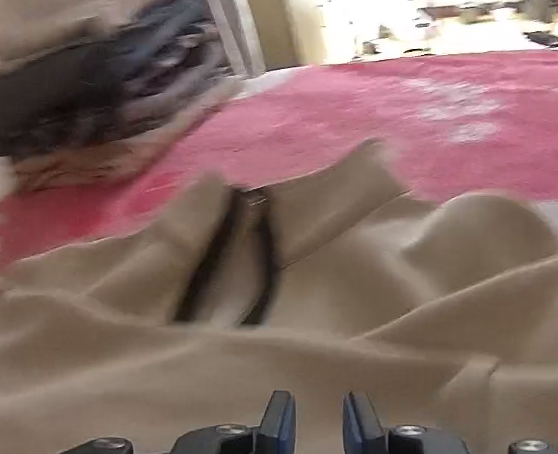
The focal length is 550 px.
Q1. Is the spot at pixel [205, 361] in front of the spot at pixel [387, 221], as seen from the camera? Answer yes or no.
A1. yes

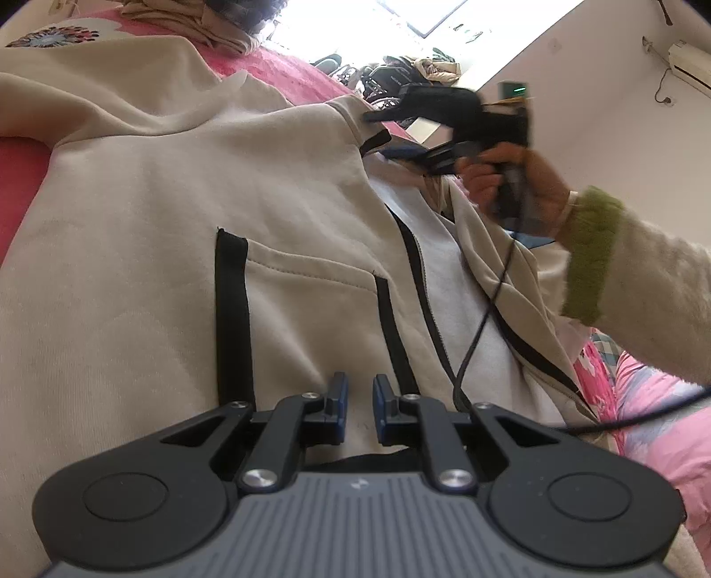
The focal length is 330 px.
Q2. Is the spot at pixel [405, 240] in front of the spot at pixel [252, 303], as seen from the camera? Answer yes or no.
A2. no

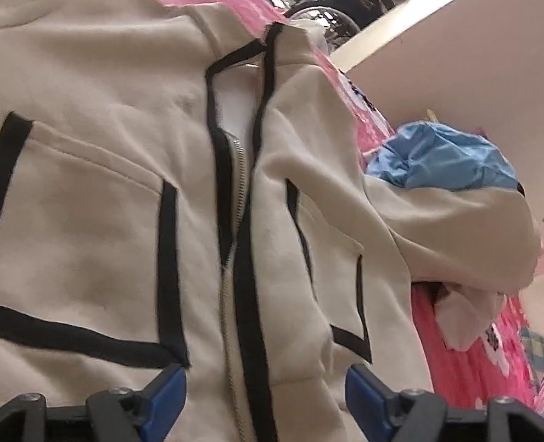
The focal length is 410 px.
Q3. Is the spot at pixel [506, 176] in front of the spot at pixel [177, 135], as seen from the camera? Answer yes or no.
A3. no

